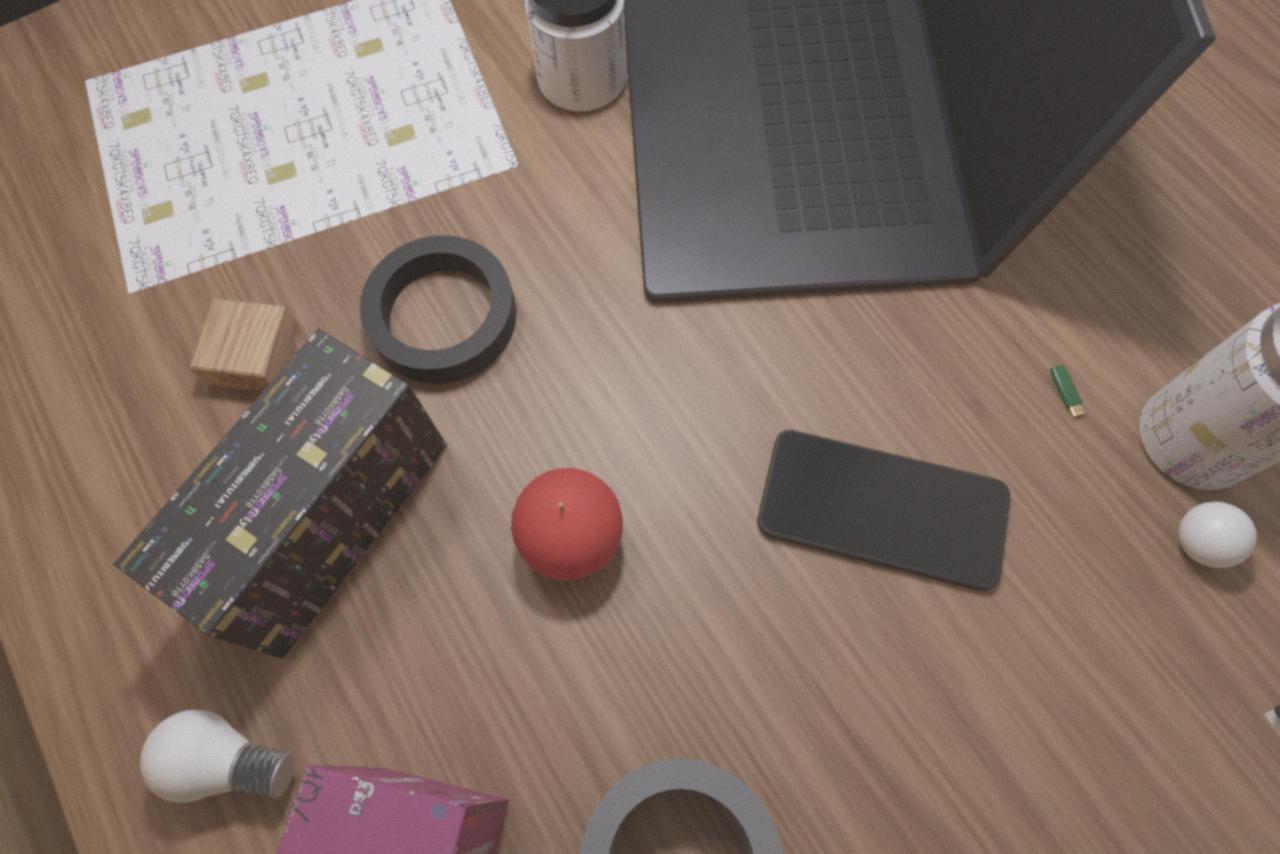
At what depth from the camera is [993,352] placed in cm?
61.4

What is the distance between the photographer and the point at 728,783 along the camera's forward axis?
0.47m

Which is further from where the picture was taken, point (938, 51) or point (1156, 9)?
point (938, 51)

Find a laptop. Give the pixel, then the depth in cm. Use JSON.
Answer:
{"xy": [876, 132], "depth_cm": 66.7}

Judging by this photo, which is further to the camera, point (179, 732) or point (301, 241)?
point (301, 241)

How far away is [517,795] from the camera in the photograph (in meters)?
0.52

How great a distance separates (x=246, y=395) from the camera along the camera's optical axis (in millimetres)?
612

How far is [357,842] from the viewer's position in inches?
15.54

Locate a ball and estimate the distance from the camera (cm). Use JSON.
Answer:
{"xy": [1217, 534], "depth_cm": 52.8}

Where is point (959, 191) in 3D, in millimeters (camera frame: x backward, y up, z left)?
(-648, 171, -232)

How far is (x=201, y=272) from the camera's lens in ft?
2.13

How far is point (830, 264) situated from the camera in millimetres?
628

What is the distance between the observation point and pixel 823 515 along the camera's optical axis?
0.56 m

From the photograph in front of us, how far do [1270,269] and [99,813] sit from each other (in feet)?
2.76

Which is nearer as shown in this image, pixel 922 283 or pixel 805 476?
pixel 805 476

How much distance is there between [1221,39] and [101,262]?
882 millimetres

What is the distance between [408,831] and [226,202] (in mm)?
490

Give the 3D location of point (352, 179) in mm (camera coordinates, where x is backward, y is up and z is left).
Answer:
(-676, 188, 218)

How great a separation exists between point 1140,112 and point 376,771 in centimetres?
53.6
